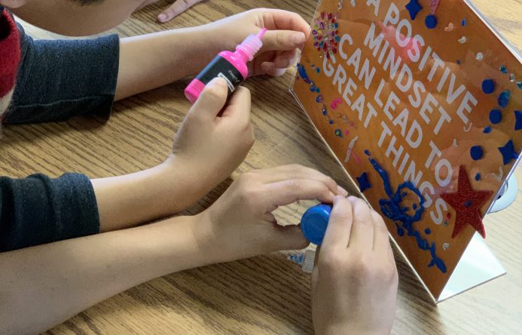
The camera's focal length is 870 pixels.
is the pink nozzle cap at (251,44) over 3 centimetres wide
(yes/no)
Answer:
no
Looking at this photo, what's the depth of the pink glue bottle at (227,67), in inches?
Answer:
approx. 33.8 inches
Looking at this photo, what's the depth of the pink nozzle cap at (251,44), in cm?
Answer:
approx. 87.7 centimetres
